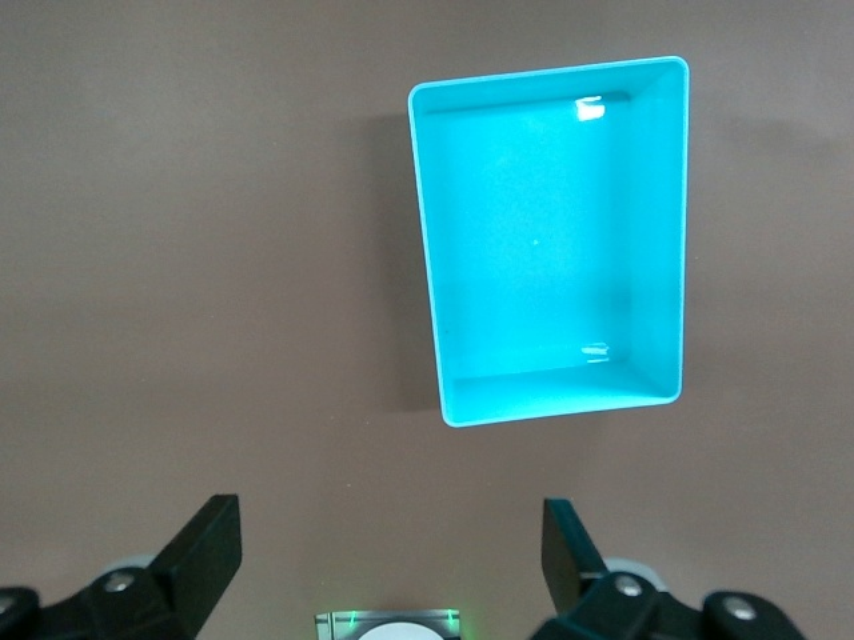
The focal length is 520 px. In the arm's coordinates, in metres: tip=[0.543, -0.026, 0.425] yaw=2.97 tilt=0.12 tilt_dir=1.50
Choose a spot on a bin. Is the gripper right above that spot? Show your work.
Bin: pixel (654, 239)
Where the gripper would land: (411, 284)
Error right in the picture ≈ 0.245 m
Error up in the picture ≈ 0.053 m
Picture right, in the arm's axes = (cos(yaw), sin(yaw)) = (cos(2.97), sin(2.97)) = (-0.985, 0.171)
Picture up, in the arm's axes = (-sin(yaw), cos(yaw)) = (-0.171, -0.985)
Move = error right · picture right + error up · picture up = 0.245 · (-0.985, 0.171) + 0.053 · (-0.171, -0.985) = (-0.250, -0.010) m
Goal = tip + move = (0.543, -0.026) + (-0.250, -0.010) = (0.293, -0.036) m
Distance to move = √((-0.250)² + (-0.010)²) = 0.250 m
Lined up (within 0.02 m)? 0.250 ≥ 0.02, so no
